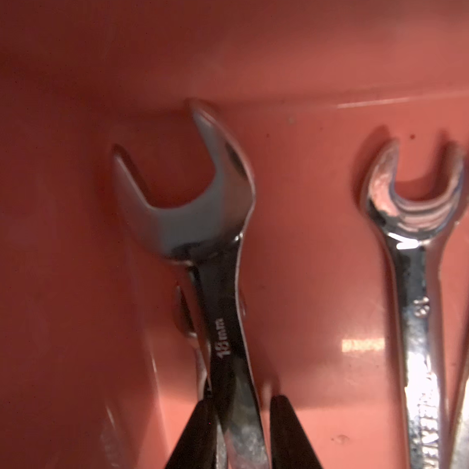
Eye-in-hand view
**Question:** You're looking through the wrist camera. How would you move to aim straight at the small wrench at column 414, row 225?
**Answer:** 4 centimeters to the right / 6 centimeters up

